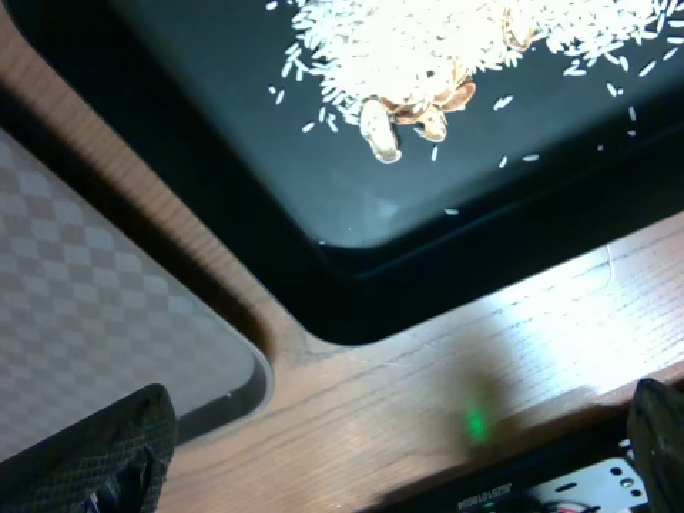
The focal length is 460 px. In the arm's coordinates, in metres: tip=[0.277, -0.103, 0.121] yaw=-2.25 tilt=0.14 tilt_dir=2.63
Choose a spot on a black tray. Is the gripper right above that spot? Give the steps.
Black tray: at (328, 218)
Spot straight below the gripper: (386, 173)
Gap right in the image ~ -0.027 m
Gap up in the image ~ -0.023 m
Image right, in the arm's axes = (cos(yaw), sin(yaw)) = (cos(-2.25), sin(-2.25)) = (-0.628, -0.778)
Image up, in the arm's axes = (-sin(yaw), cos(yaw)) = (0.778, -0.628)
Move = gap right * image right + gap up * image up = -0.027 * (-0.628, -0.778) + (-0.023) * (0.778, -0.628) = (-0.001, 0.035) m
Target = tip + move = (0.277, -0.103) + (-0.001, 0.035) = (0.276, -0.068) m
Distance to move = sqrt((-0.001)**2 + 0.035**2) = 0.035 m
Lined up (within 0.02 m)? 0.035 >= 0.02, so no
